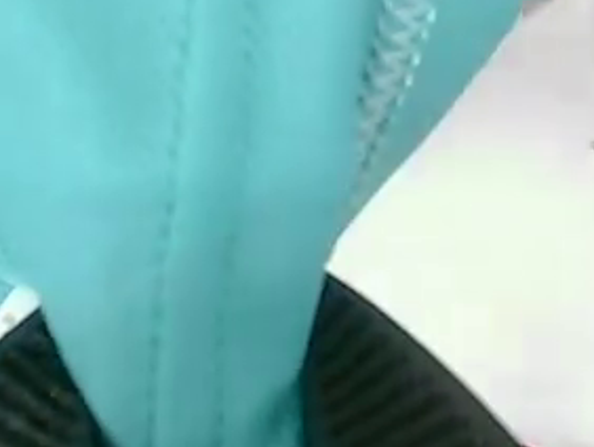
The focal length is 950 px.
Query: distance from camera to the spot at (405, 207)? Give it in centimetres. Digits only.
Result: 23.7
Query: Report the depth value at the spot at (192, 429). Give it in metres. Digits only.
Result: 0.113
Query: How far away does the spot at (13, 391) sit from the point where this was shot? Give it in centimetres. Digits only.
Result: 10.4
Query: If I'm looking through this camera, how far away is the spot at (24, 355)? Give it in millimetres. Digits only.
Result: 110
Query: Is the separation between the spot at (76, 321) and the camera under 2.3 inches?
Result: no
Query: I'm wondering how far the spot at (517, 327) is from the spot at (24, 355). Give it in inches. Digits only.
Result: 6.3
